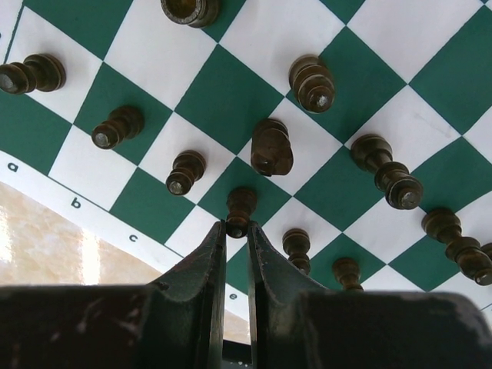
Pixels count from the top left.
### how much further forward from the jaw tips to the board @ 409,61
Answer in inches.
about 1.6 inches

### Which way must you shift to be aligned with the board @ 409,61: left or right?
right

